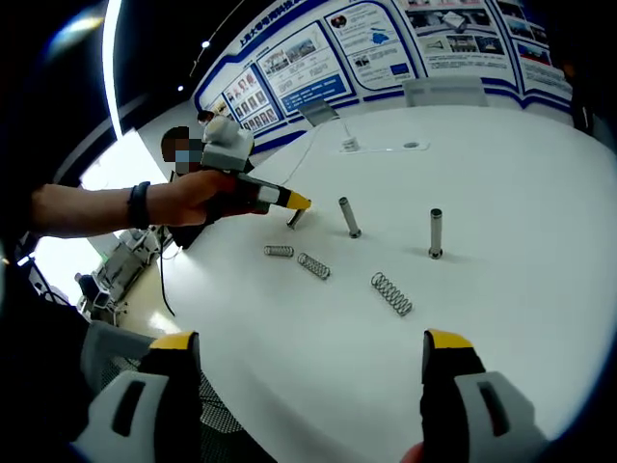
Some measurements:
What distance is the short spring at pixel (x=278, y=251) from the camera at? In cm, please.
It's roughly 30.4 cm from the lens.
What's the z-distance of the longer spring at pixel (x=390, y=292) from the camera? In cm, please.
Approximately 17.9 cm.
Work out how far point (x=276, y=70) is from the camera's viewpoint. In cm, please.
It's roughly 200.3 cm from the lens.
